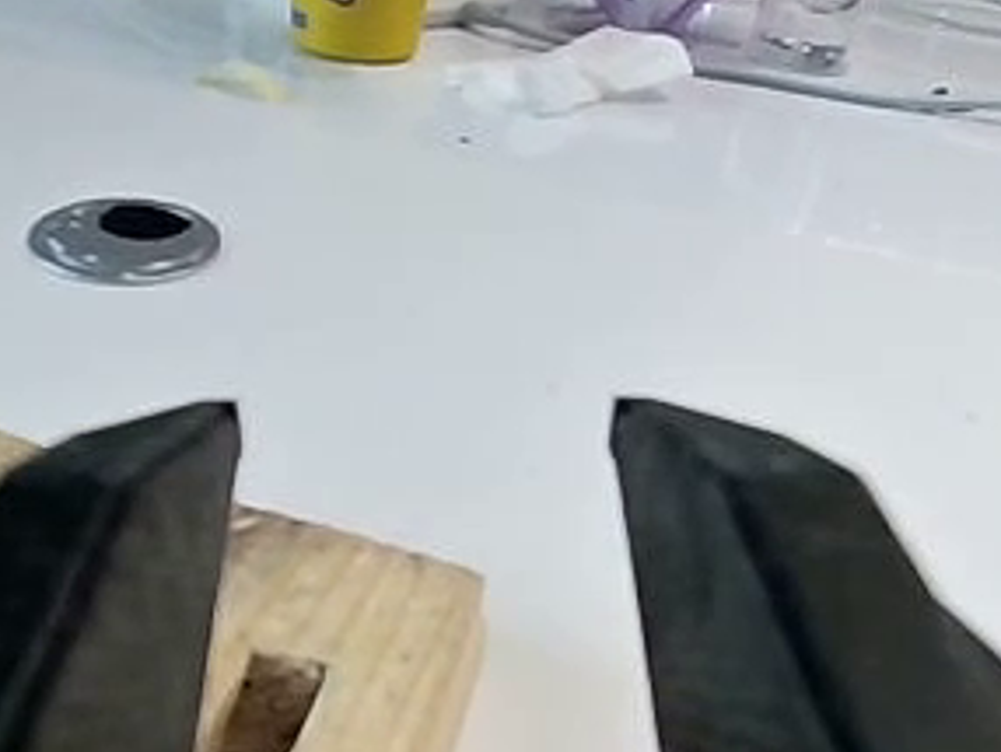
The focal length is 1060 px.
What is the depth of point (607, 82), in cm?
52.5
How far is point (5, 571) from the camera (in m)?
0.067
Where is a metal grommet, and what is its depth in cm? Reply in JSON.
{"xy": [124, 243], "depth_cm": 33.4}
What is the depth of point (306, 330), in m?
0.306
